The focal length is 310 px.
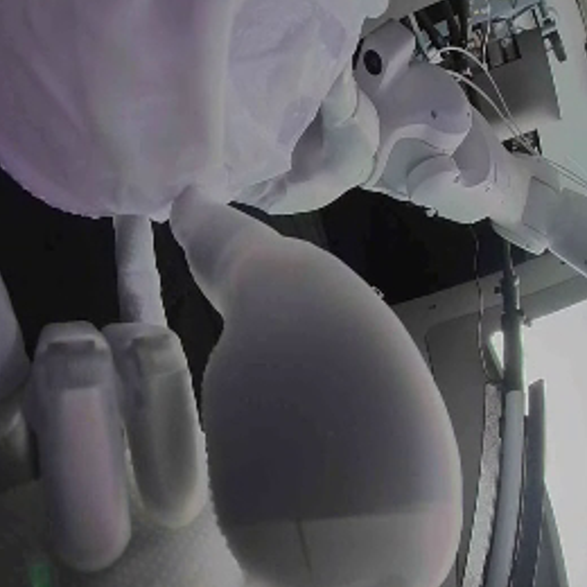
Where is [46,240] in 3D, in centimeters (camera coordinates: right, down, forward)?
(-49.4, -9.1, 48.1)

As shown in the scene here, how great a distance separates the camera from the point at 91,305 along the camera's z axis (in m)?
0.565

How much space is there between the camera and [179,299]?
0.829 metres

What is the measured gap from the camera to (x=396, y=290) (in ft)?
10.319

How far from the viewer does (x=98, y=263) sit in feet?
1.969

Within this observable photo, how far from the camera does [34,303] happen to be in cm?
44.0

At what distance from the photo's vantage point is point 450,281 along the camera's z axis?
2.938m

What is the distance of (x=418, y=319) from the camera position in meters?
2.896

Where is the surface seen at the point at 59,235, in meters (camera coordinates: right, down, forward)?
(-0.484, -0.102, 0.513)

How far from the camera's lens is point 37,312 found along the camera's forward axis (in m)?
0.441

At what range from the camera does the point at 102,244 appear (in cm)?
62.0
